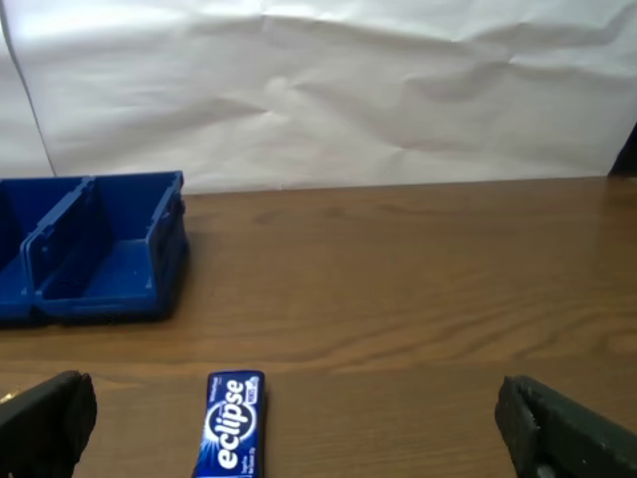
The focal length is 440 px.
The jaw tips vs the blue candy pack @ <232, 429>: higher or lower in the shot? Higher.
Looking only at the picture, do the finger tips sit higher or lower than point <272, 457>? Higher.
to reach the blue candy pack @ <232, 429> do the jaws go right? No.
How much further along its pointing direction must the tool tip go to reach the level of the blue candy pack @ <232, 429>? Roughly 10.1cm.
